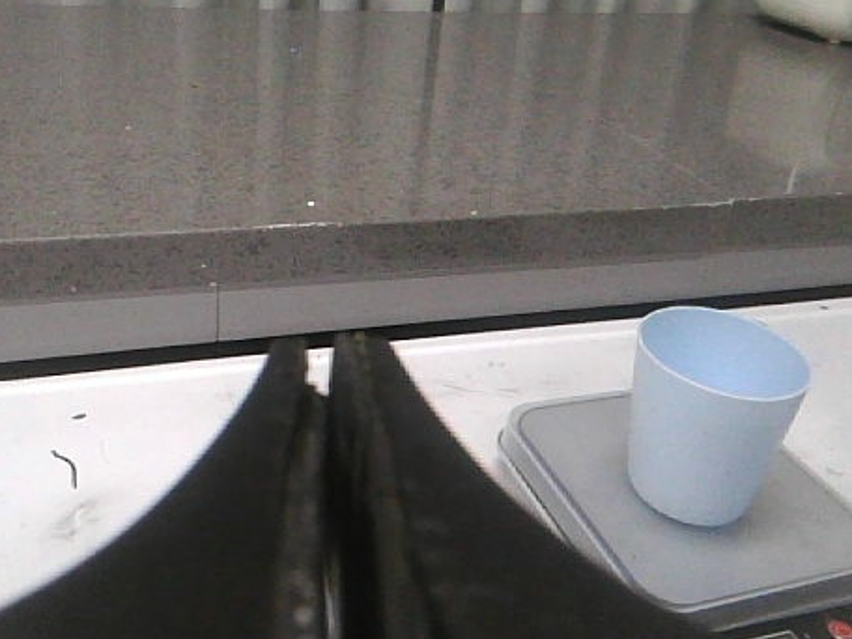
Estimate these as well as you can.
Measure longest side of the cup seen at (684, 462). [inches] Round it.

4

Give me the range from the camera to the cup seen at (684, 462). [inches] Round it.

16

Any idea how far the scale seen at (793, 582) is from the cup seen at (684, 462)? [inches] Round it.

3

Let me know the depth of the scale seen at (793, 582). [inches] Round it.

16

